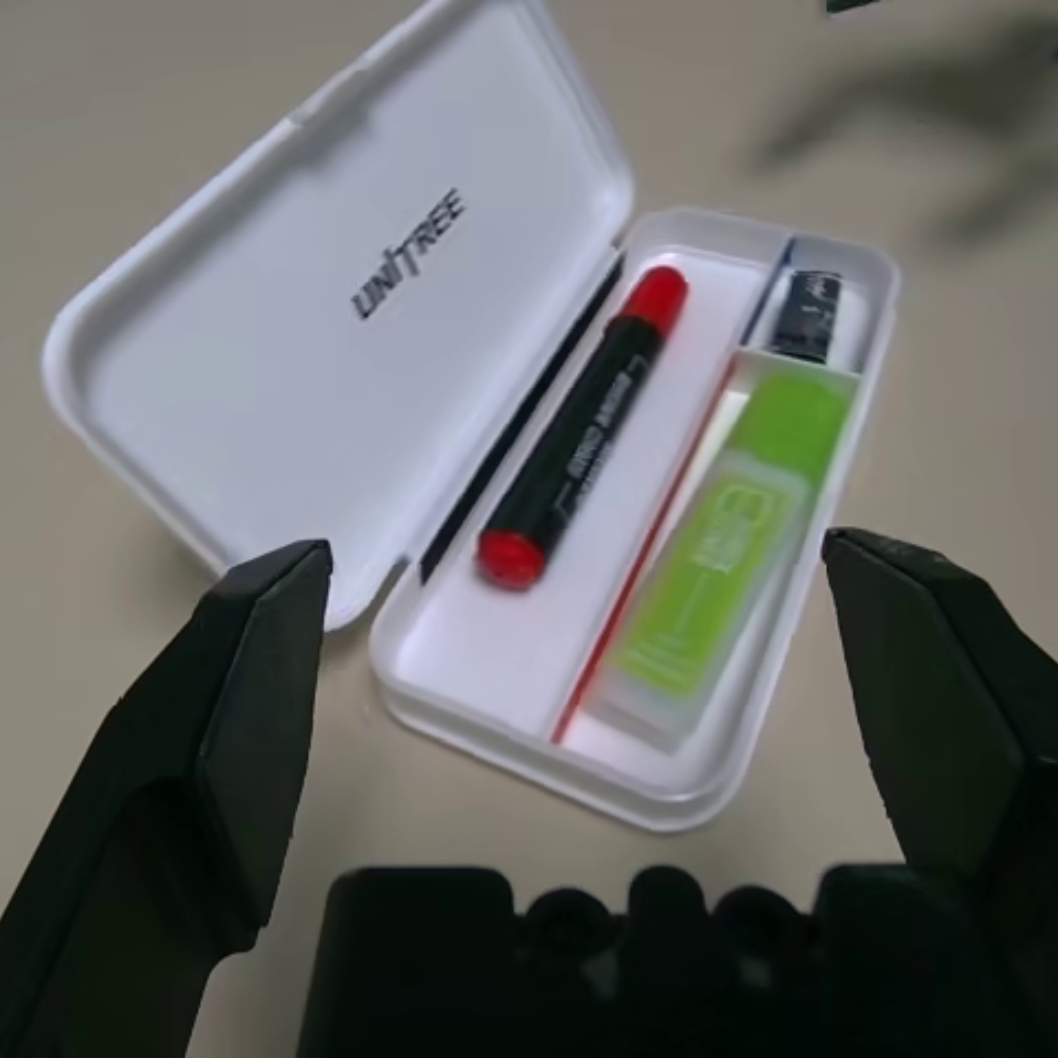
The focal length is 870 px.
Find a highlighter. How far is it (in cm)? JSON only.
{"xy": [746, 516], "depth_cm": 21.7}
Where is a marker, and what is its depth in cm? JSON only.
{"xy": [525, 527], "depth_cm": 21.3}
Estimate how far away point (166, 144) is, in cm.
37.3
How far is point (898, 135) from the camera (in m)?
0.354
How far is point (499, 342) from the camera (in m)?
0.252
